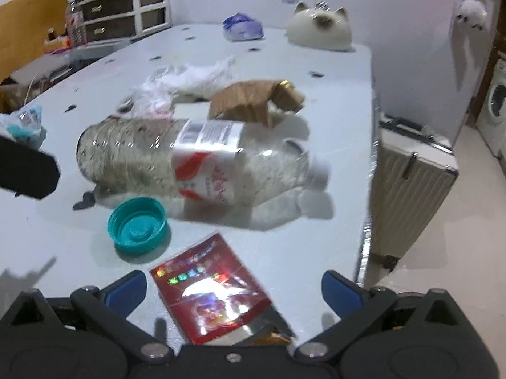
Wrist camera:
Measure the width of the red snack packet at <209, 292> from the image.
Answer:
approx. 53 mm
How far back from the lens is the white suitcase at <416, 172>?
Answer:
approx. 656 mm
